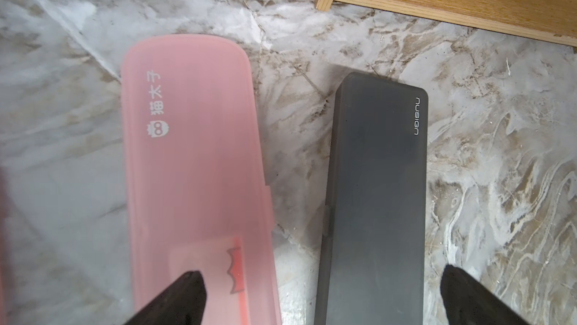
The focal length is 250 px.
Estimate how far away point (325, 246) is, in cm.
15.8
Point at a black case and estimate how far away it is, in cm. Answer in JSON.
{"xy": [372, 251], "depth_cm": 15.9}
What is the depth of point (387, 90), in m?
0.18
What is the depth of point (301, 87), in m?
0.19
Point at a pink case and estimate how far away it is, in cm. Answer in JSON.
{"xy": [199, 199], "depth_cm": 14.2}
